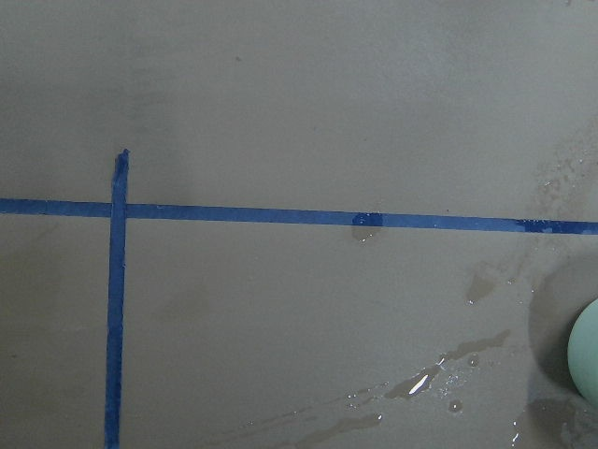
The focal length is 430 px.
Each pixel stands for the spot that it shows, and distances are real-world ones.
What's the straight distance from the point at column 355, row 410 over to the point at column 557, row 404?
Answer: 170 mm
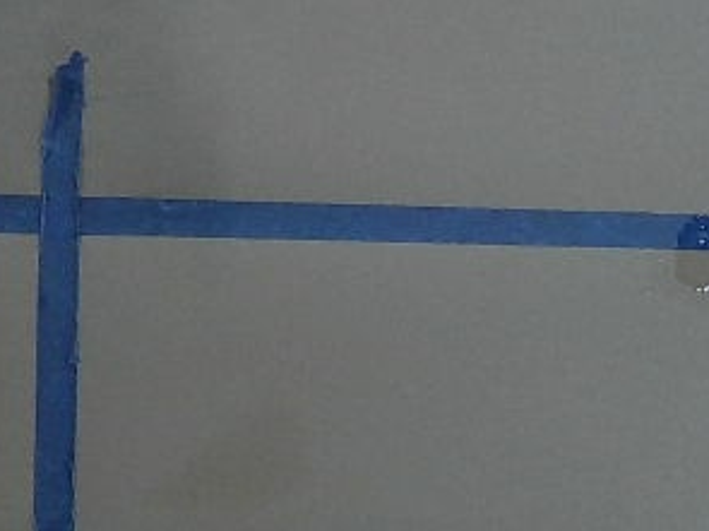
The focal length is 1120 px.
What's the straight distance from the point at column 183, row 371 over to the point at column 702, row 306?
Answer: 142 mm
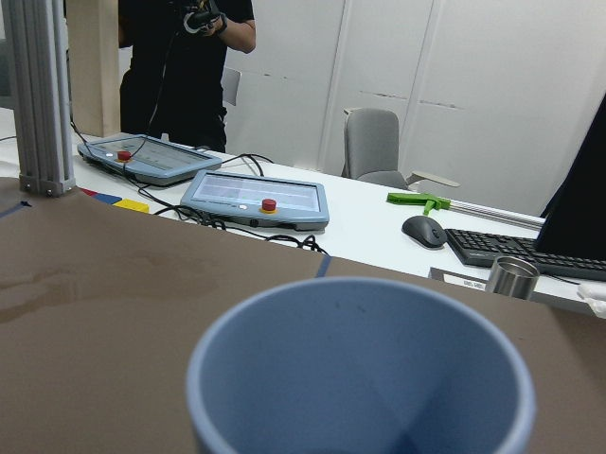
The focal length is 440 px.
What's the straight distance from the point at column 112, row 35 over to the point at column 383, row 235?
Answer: 942 mm
